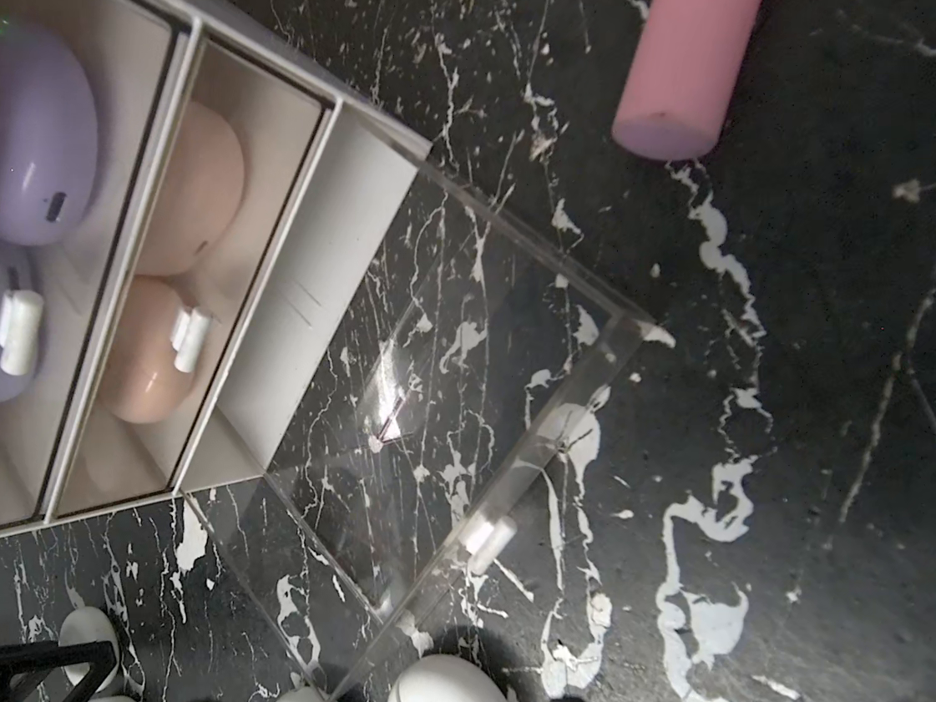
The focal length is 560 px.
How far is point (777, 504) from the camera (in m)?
0.148
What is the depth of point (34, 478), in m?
0.178
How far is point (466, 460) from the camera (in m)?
0.202
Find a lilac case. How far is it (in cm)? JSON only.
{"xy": [28, 140], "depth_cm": 13.0}
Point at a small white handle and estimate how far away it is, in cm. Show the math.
Pixel: (22, 304)
Opposite edges: (13, 375), (23, 289)
Span in pixels = √((23 - 13)² + (375 - 289)²) = 87 px
Actual span ≈ 2.2 cm
Depth = focal length · actual span / span in pixels = 560 · 2.2 / 87 = 14.2 cm
